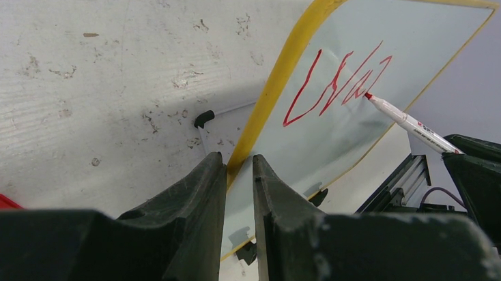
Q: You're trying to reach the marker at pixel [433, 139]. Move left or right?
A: right
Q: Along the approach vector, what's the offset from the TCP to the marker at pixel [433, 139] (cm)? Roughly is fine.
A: 5
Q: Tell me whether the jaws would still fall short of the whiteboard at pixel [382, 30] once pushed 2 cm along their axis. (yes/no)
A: Yes.
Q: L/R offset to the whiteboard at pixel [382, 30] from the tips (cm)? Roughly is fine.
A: right by 7
